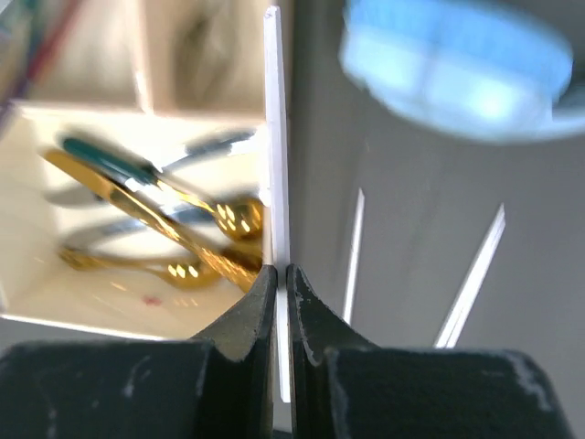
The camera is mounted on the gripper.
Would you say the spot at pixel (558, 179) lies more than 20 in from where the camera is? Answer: nope
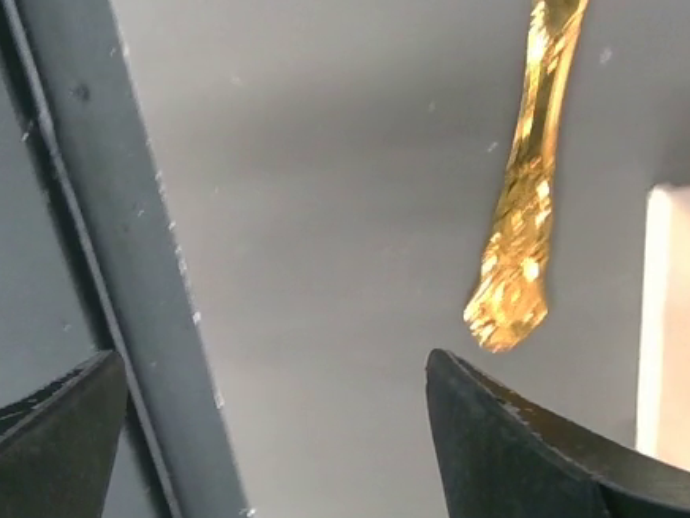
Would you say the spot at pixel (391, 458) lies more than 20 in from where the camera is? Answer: nope
